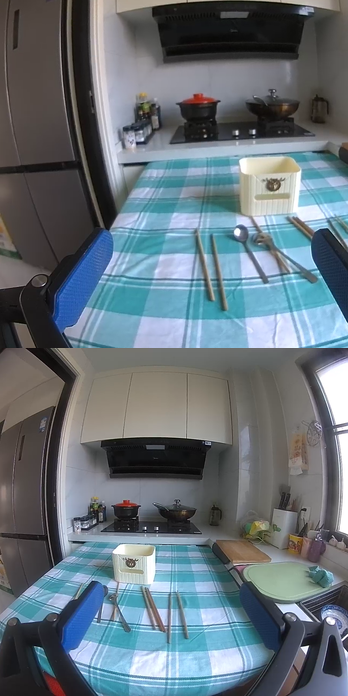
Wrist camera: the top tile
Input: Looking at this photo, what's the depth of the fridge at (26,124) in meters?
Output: The depth is 1.050 m.
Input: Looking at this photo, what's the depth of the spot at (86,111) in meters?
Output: The depth is 0.969 m.
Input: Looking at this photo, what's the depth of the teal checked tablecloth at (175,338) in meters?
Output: The depth is 0.309 m.
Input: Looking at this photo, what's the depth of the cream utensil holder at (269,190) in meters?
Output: The depth is 0.564 m.
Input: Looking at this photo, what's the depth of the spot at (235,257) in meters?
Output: The depth is 0.474 m.
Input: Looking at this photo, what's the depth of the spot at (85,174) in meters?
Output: The depth is 1.104 m.
